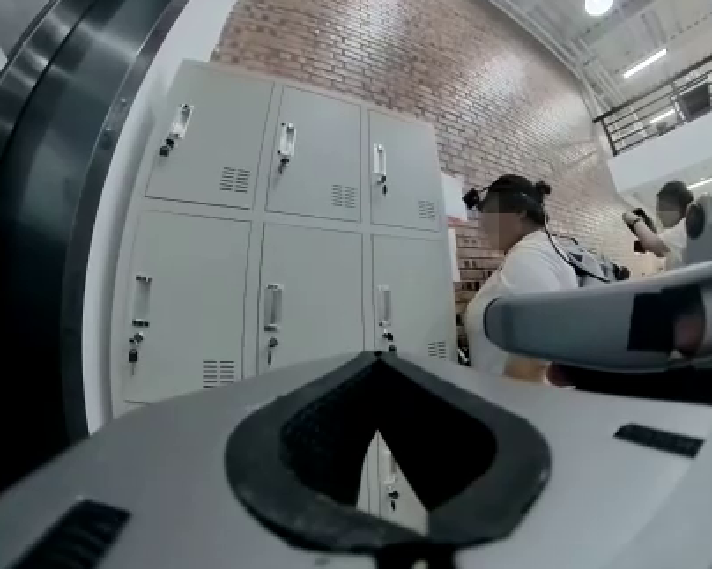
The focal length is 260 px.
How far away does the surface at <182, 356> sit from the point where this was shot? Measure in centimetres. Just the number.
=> 51.9
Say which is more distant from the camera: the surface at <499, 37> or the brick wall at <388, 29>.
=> surface at <499, 37>
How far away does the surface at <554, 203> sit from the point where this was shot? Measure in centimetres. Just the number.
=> 201.9
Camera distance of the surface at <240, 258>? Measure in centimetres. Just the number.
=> 58.3
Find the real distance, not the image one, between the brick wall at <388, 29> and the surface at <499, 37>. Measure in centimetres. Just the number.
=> 214.7
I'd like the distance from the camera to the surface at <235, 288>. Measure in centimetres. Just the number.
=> 57.5
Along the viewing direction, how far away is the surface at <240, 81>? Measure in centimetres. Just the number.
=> 58.7
